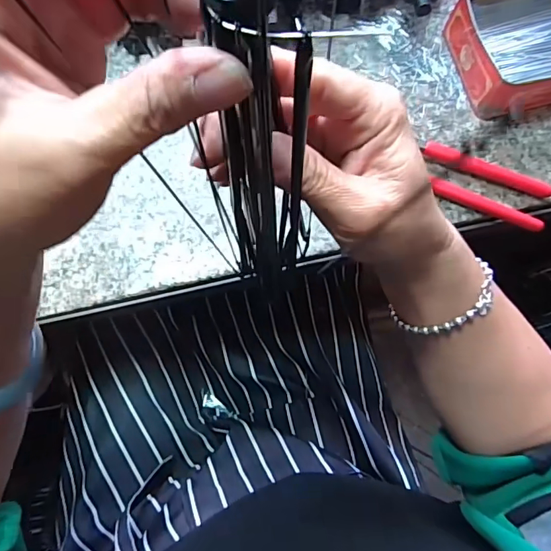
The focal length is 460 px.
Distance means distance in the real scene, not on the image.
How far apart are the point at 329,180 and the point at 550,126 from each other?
0.309 m

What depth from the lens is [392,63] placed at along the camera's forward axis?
1.314ft

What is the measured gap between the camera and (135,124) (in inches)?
4.65

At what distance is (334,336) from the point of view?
50.0 centimetres

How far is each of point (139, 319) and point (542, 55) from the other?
0.455 meters

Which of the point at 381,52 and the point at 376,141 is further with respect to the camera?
the point at 381,52

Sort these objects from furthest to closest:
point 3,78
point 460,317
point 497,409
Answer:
point 497,409 → point 460,317 → point 3,78

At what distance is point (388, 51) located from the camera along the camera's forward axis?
1.320 feet

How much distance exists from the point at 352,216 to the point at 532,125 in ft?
0.971

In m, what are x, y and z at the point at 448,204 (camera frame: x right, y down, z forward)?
(0.140, -0.059, 0.377)

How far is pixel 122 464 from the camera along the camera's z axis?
17.85 inches

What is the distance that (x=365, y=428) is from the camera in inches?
17.68

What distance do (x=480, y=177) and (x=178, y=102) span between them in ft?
1.080

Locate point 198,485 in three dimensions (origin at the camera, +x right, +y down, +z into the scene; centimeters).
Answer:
(-7.1, 19.0, 42.7)

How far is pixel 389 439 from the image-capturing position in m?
0.487

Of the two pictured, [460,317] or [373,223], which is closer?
[373,223]

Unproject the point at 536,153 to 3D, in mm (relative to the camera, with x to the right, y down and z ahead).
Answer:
(217, -104, 388)

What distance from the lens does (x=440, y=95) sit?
0.397 metres

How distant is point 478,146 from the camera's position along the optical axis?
1.283 ft

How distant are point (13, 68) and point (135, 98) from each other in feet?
0.106

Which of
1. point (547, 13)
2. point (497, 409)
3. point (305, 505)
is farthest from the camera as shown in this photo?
point (547, 13)

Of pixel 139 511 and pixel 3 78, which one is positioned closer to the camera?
pixel 3 78

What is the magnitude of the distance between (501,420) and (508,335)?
5.4 cm
